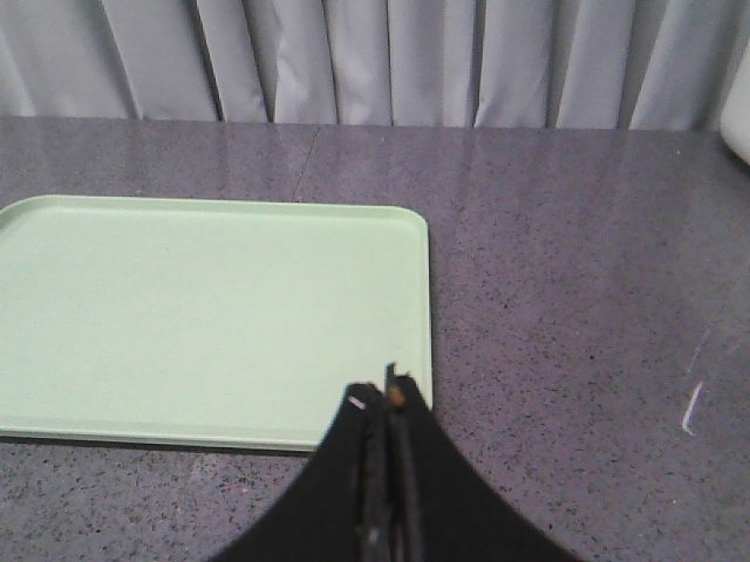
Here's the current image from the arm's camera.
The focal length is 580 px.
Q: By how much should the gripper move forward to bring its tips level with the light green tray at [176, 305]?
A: Estimated 28.4 cm.
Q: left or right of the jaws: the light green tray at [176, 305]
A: left
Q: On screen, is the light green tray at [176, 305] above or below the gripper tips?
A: The light green tray at [176, 305] appears above the gripper tips in the photo.
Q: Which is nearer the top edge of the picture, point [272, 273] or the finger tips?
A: Point [272, 273] is nearer the top of the picture than the finger tips.
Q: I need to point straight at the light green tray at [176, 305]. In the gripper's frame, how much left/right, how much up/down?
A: Shift 14.6 cm to the left and 10.2 cm down.
